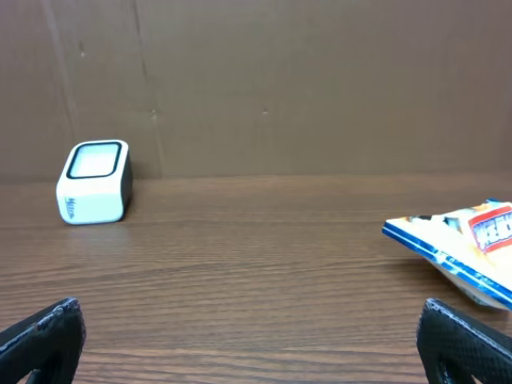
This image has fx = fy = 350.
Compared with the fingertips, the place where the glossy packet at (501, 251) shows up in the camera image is higher.
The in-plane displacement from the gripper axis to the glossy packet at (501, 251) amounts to 0.268 metres right and 0.139 metres down.
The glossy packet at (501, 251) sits 0.365 metres from the camera.
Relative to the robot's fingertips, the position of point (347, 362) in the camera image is lower.
